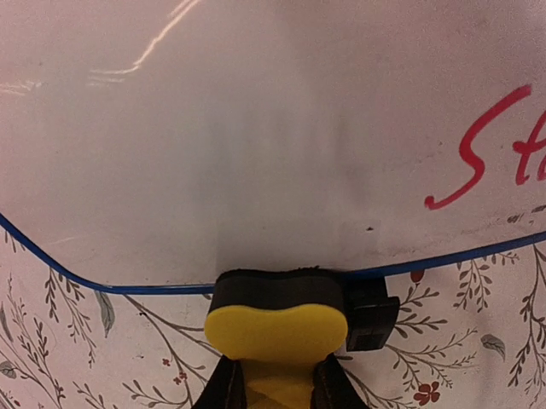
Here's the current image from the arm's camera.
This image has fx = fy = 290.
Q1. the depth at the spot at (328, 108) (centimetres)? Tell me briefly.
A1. 5.1 cm from the camera.

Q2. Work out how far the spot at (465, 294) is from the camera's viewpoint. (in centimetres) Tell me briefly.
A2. 10.0 cm.

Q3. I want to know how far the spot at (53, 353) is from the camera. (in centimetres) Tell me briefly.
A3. It's 11.9 cm away.

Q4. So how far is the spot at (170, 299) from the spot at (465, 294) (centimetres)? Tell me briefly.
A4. About 12.4 cm, straight-line.

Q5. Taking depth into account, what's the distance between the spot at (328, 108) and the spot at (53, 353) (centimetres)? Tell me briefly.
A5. approx 18.6 cm

